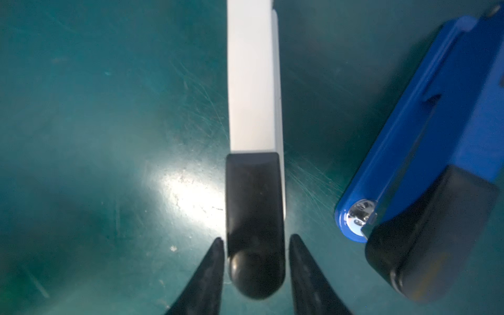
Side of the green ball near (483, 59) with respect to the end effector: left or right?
No green ball in this image
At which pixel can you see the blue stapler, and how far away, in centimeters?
(425, 136), 10.0 cm
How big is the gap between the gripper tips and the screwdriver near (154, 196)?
Screwdriver not found
